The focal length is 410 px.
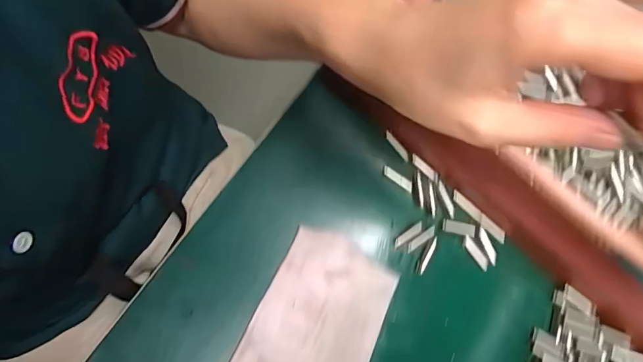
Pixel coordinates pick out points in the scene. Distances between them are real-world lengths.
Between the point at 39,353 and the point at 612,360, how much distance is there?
52.1 centimetres

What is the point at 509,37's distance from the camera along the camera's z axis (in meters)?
0.137

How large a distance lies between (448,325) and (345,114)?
6.82 inches

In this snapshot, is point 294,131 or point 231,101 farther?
point 231,101

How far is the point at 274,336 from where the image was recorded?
0.274 metres

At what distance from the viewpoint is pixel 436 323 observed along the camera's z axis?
291 mm

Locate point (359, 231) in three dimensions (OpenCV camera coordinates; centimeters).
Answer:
(2.8, 3.7, 29.9)

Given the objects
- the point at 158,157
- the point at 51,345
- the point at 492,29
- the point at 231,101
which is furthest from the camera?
the point at 231,101

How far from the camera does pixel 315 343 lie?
0.278 metres

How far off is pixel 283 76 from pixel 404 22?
1.358ft

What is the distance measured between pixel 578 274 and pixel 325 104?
217mm

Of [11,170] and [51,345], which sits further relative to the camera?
[51,345]

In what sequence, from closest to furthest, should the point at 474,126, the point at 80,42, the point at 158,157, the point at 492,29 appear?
the point at 492,29
the point at 474,126
the point at 80,42
the point at 158,157

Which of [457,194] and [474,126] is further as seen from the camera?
[457,194]

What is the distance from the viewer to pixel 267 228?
0.973ft

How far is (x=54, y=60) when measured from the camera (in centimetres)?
19.4

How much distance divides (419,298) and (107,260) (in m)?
0.273

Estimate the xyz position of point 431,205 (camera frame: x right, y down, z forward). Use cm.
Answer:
(8.2, 1.8, 30.4)

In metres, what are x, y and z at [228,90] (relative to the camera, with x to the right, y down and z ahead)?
(-0.129, -0.125, 0.565)

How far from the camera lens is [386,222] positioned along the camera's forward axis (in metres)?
0.301

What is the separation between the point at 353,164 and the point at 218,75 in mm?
325

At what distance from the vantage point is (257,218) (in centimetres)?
29.8

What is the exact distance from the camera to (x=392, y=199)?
30.5cm
